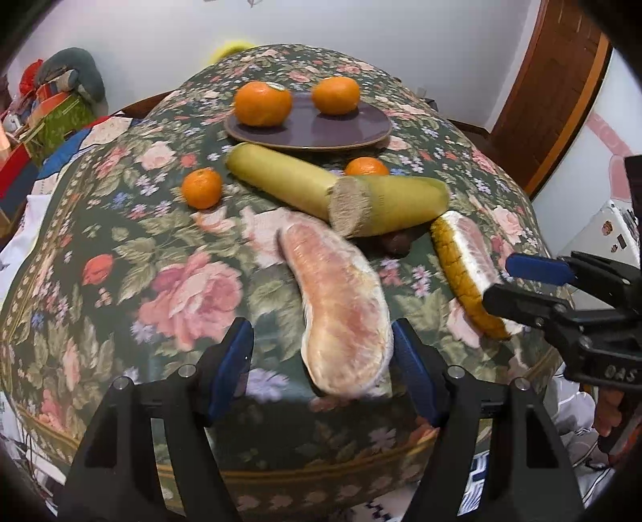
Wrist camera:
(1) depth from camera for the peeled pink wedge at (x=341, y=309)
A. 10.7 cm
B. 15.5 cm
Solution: A
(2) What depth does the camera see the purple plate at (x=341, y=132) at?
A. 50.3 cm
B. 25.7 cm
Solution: B
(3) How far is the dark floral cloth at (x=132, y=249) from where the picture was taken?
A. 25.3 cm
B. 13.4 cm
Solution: B
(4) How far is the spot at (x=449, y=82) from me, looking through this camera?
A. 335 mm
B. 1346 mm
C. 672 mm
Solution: B
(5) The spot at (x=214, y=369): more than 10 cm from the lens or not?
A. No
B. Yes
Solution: A
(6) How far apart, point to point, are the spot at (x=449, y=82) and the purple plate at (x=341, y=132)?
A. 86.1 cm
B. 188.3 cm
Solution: B
